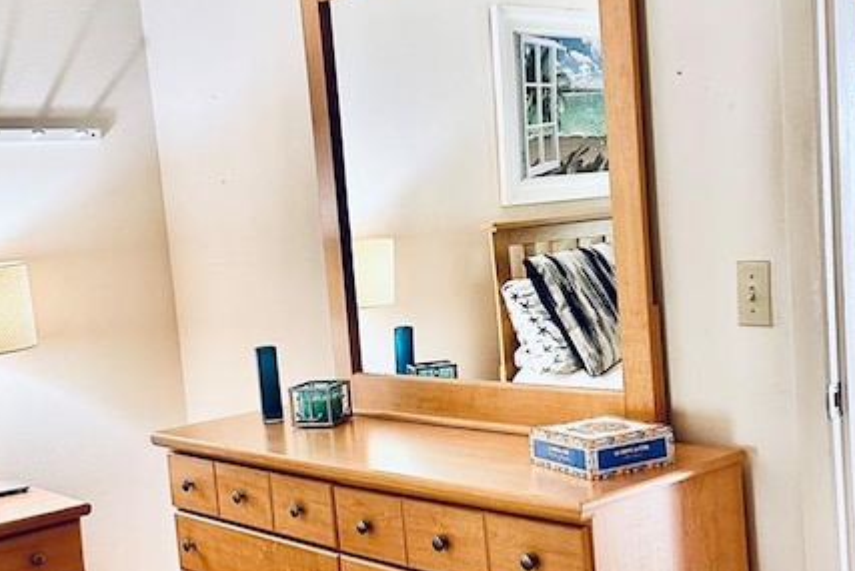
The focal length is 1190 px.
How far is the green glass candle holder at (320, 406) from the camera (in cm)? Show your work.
Edge pixels: (289, 403), (352, 403)
Physical span ≈ 15.9 cm
Span in pixels = 352 - 289 = 63 px
Depth = focal length · physical span / span in pixels = 1190 · 15.9 / 63 = 300.3 cm
